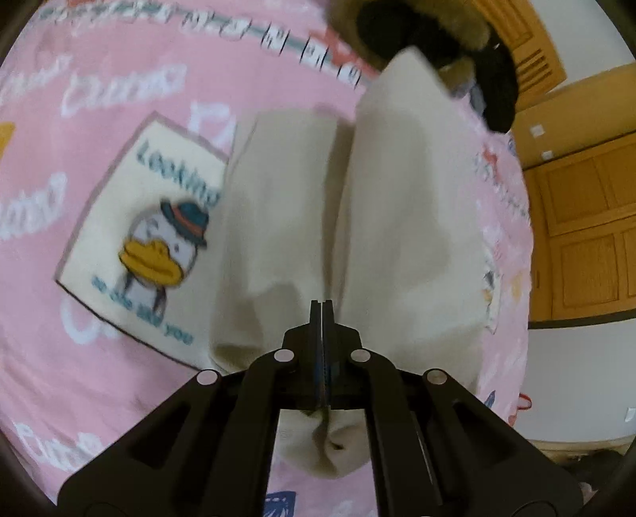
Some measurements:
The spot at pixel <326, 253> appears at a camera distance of 8.6 in.
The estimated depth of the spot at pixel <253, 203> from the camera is 7.7 in.
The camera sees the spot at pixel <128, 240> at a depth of 5.6 in.
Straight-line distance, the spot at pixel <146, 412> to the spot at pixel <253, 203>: 7.6 in.
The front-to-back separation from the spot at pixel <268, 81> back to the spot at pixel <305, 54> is 1.4 in.
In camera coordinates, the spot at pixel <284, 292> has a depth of 7.8 in.
